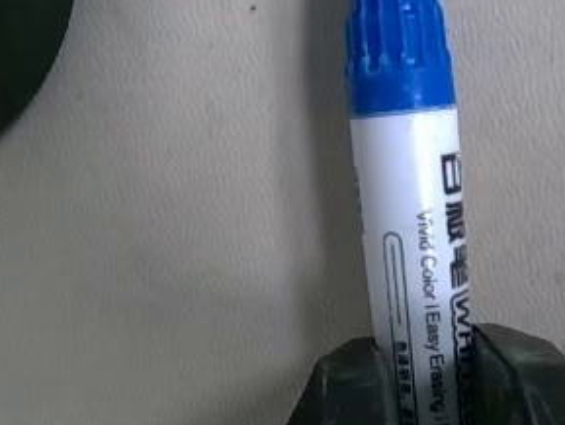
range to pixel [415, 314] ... 92 millimeters.
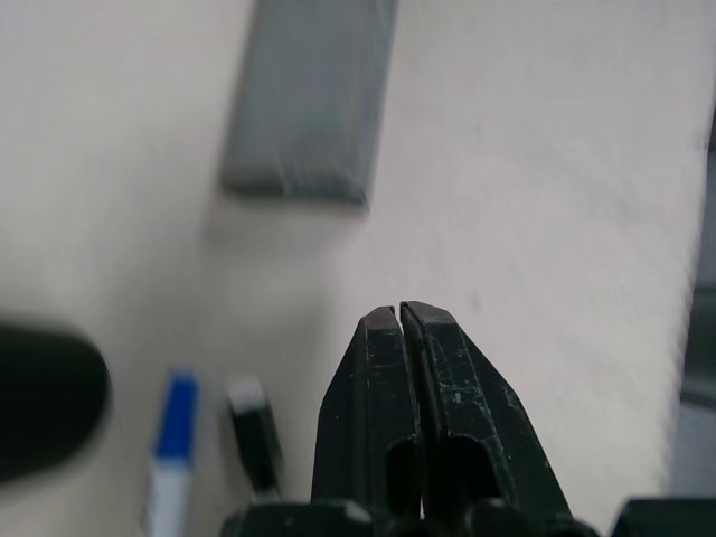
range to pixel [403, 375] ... 69 millimeters.
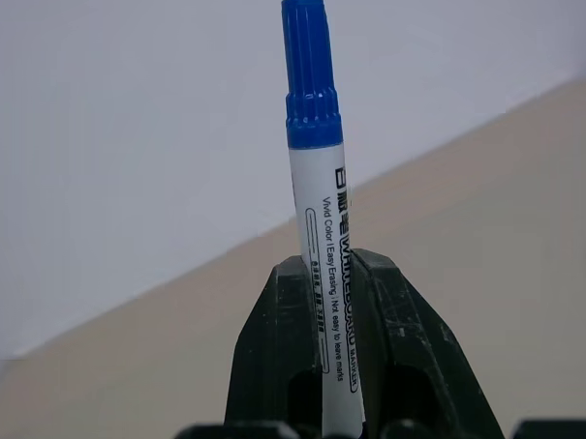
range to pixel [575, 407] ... 234 millimeters.
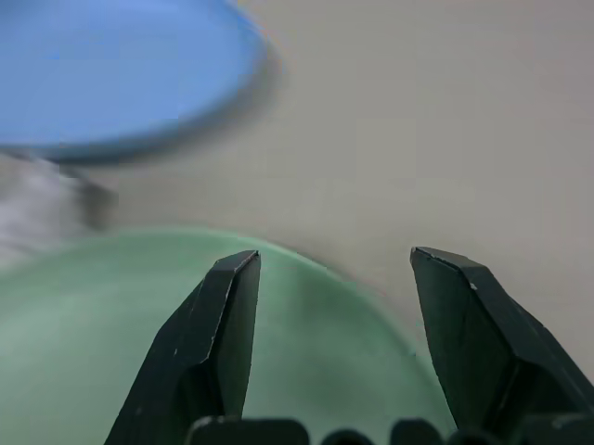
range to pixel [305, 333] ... 135 millimeters.
